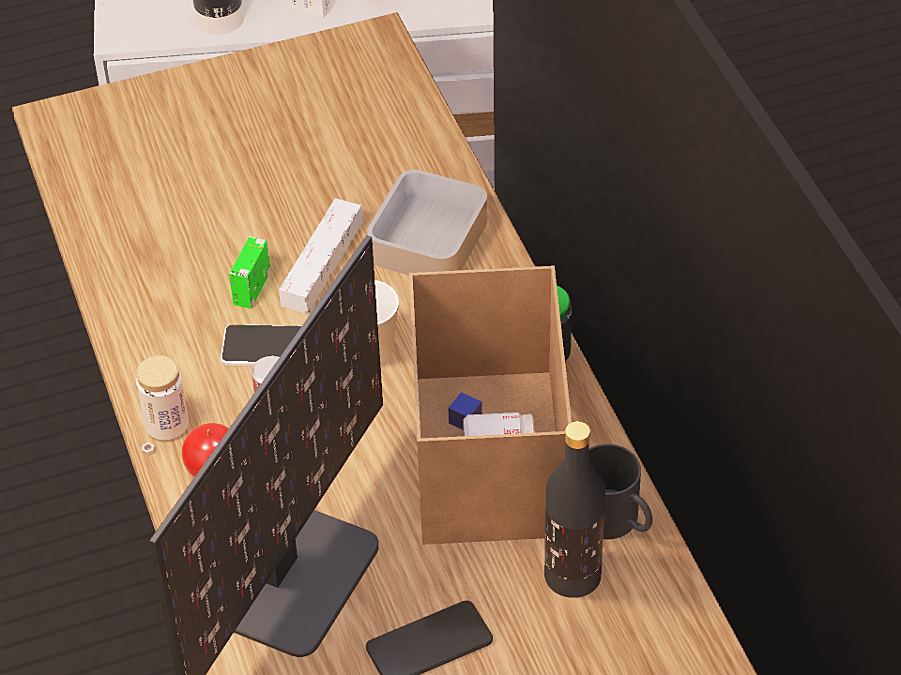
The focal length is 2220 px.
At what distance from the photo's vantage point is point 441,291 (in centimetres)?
307.1

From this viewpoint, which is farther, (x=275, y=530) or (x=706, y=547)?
(x=706, y=547)

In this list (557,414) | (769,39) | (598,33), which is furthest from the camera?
(769,39)

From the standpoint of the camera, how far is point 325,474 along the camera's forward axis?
295.3 centimetres

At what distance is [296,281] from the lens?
3.292 metres

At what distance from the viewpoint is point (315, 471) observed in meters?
2.916

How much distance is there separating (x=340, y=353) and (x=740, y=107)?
0.607 m

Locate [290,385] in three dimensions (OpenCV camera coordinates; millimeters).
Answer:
(-197, 60, 2738)

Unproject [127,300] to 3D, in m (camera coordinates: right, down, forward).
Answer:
(-0.484, -0.056, 3.326)

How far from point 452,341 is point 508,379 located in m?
0.110

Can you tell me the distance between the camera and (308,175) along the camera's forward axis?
3499 millimetres

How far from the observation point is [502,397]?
3.178 metres

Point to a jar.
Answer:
[161, 397]

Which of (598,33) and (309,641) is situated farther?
(598,33)

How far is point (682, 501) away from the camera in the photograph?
356.8cm

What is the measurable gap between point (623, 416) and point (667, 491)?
0.184 meters

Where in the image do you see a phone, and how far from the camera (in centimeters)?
[430, 641], 289.3 centimeters

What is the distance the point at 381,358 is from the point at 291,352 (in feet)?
1.675

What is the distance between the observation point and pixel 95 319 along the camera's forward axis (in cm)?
330.2
